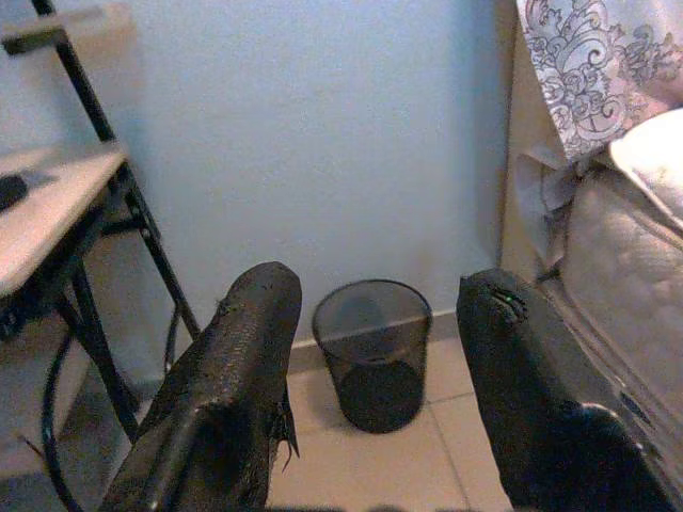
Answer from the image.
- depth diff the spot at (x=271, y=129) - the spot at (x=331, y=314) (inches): -8.4
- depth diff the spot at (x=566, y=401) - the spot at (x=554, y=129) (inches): -24.2
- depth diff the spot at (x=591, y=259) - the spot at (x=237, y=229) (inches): -7.6
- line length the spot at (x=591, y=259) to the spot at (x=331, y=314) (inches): 22.2
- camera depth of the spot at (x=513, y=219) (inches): 35.2
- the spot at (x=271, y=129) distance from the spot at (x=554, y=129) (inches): 19.4
